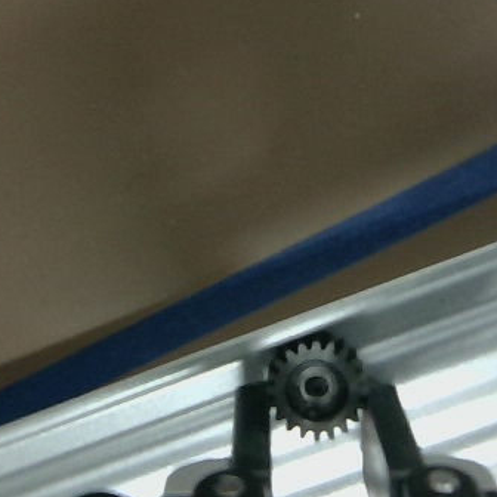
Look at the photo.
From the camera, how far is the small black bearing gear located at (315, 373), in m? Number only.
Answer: 0.148
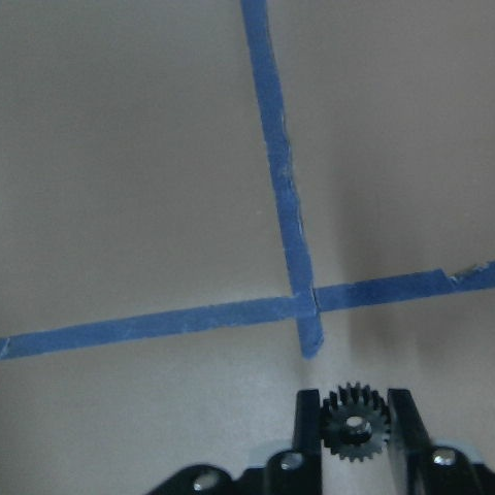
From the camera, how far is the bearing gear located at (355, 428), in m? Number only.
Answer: 0.142
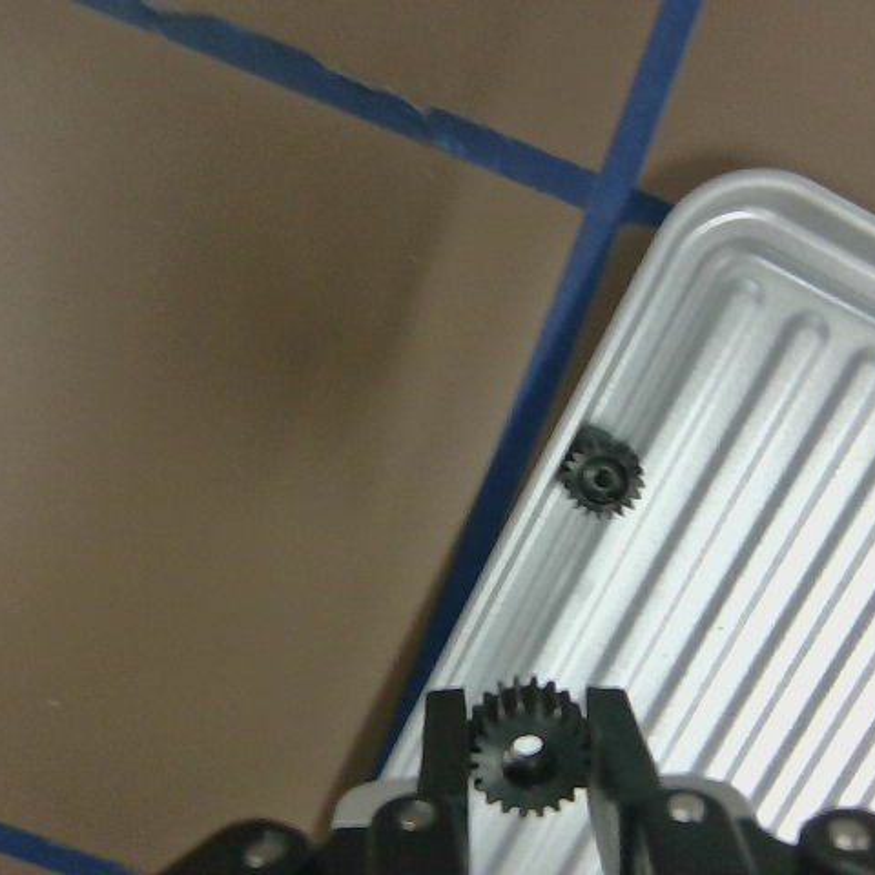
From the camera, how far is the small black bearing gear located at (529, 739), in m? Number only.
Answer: 0.140
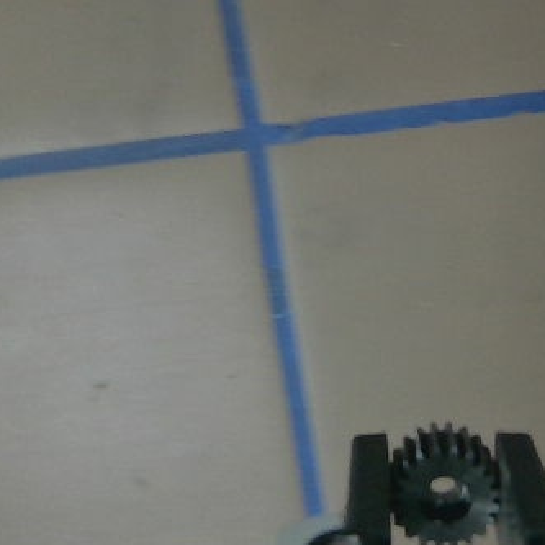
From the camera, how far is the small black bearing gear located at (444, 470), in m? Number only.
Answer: 0.137
